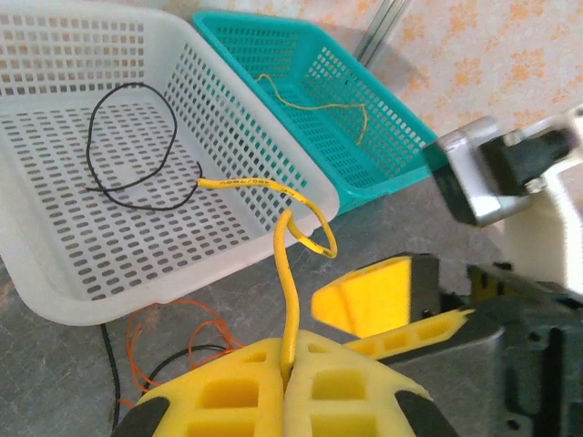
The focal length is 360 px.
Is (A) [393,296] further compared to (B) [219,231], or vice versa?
(B) [219,231]

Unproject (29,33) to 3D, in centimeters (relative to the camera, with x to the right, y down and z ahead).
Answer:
(-26.2, -18.9, 36.1)

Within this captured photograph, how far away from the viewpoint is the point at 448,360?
9.5cm

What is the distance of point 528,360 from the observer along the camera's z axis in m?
0.101

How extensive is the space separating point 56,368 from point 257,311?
172 mm

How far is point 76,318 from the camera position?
19.2 centimetres

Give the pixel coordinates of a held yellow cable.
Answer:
[288,273]

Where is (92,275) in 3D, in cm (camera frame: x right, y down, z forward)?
(-16.9, 4.9, 30.9)

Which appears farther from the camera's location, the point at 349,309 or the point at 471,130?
the point at 349,309

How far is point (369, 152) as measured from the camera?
59.8 centimetres

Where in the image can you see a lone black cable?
(173,127)

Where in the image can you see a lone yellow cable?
(322, 106)

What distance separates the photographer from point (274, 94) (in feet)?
2.034

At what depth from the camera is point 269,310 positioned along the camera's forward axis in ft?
1.200

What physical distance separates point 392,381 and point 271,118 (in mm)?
349

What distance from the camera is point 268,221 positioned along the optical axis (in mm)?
400

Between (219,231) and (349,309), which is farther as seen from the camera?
(219,231)

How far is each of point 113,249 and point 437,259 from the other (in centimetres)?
27.8

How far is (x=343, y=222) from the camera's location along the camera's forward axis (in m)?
0.495

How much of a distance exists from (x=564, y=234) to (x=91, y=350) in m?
0.313
